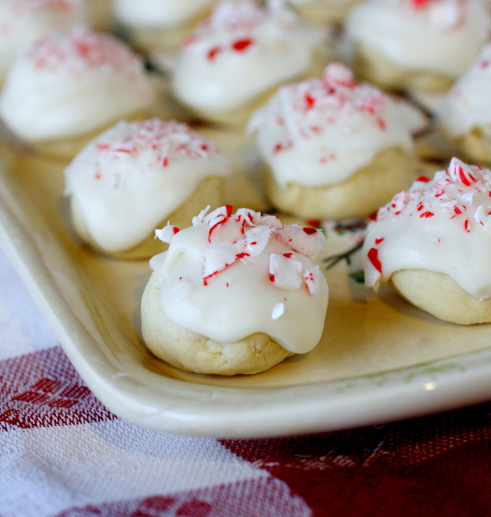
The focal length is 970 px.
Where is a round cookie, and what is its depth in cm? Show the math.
Position in the image: (234, 294)
Opposite edges: (143, 321), (319, 268)
Size in the image = √((319 − 143)² + (321 − 268)²) = 184 px
True size ≈ 4.0 cm
Distance from the camera = focal length × true size / size in the image = 970 × 4.0 / 184 = 21.1 cm
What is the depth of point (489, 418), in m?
0.209
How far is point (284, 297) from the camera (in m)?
0.209
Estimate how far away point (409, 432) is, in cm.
20.6
